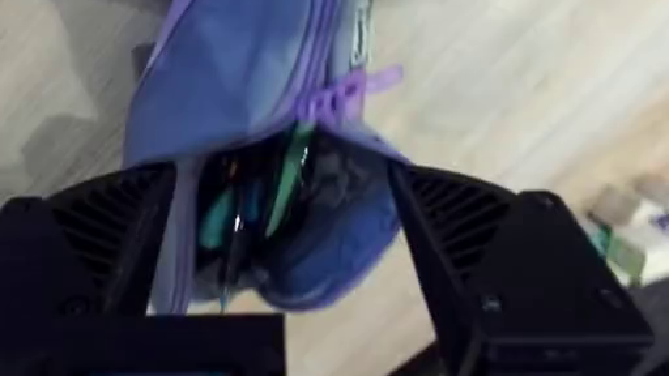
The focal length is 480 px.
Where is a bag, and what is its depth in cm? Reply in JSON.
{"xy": [255, 78], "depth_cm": 18.3}
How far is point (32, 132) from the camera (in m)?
0.248
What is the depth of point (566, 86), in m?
0.325
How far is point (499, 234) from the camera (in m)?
0.153
